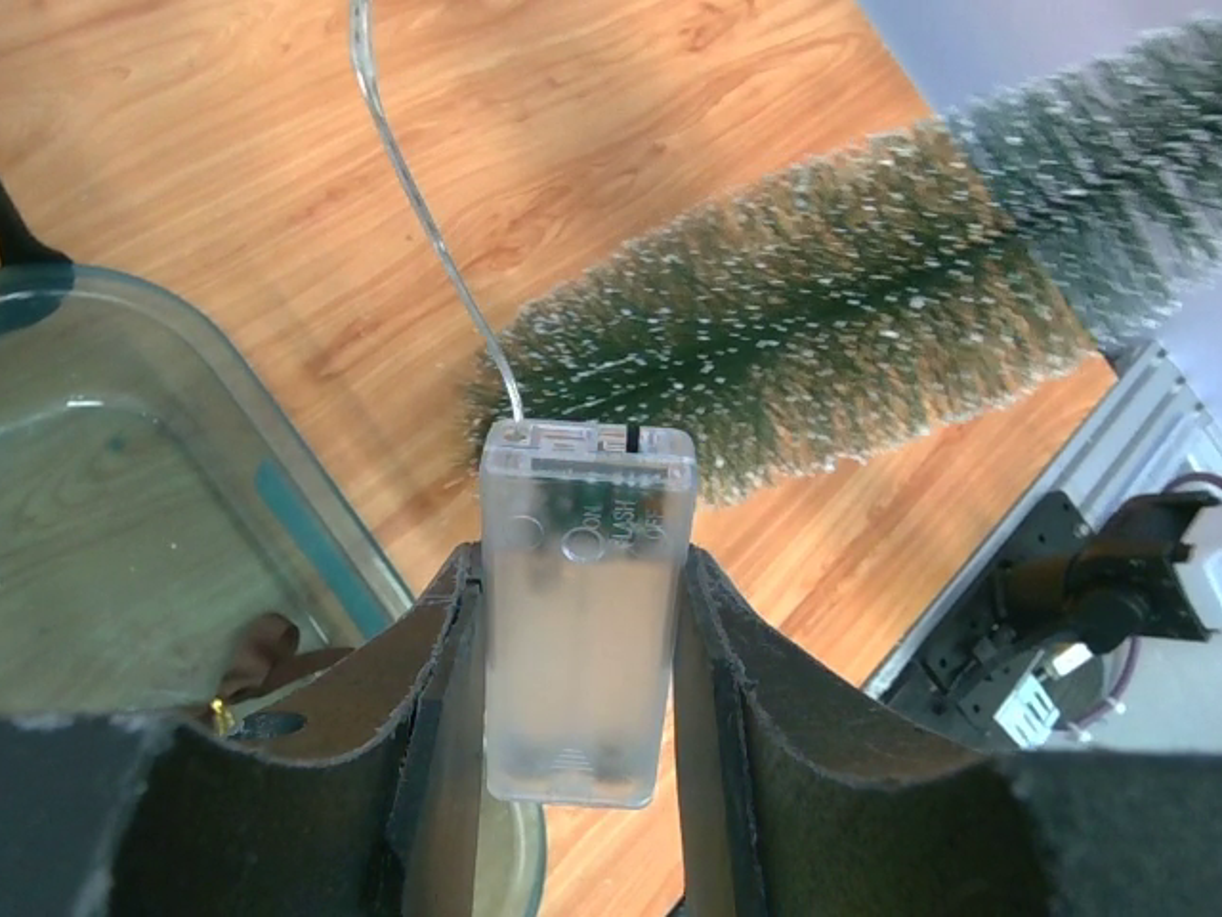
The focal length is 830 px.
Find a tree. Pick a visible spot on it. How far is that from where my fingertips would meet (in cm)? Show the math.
Where the fingertips would meet: pixel (585, 563), depth ≈ 14.9 cm
Tree: pixel (862, 300), depth ≈ 27.0 cm
Ahead = object depth - fingertip depth = 27.0 - 14.9 = 12.1 cm
Right of the fingertips ≈ 9.0 cm
Down from the fingertips ≈ -7.2 cm
Straight-line distance = √(ahead² + right² + down²) = √(12.1² + 9.0² + (-7.2)²) = 16.7 cm
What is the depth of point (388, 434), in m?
0.461
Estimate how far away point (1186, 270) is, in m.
0.231
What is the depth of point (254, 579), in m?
0.418
